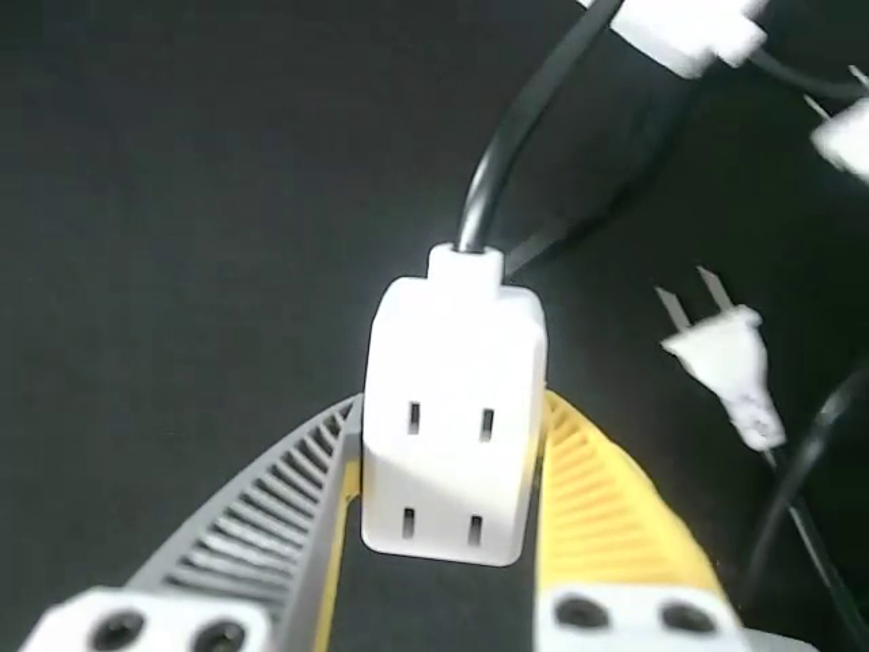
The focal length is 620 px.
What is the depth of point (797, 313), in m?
0.183
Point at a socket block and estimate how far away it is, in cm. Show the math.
Pixel: (451, 359)
Opposite edges: (365, 393), (540, 413)
Apparent size = sqrt((540 - 365)**2 + (413 - 393)**2) = 176 px
Actual size ~ 3.1 cm
Depth = focal length * actual size / apparent size = 620 * 3.1 / 176 = 10.9 cm
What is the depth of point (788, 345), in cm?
18.2
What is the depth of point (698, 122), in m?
0.197
